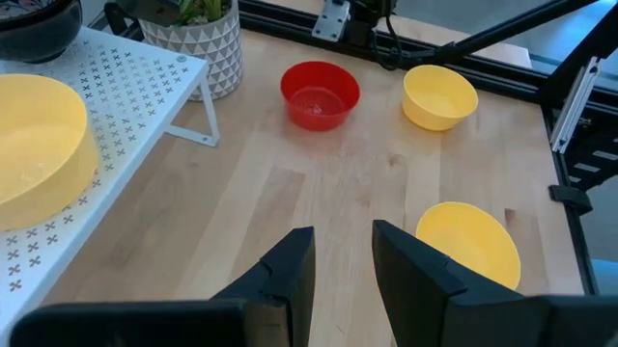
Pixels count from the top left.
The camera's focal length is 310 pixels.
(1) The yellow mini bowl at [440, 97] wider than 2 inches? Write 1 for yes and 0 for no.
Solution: 1
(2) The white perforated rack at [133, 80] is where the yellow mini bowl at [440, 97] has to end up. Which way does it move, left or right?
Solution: left
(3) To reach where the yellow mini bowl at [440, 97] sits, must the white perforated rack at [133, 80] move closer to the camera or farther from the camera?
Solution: farther
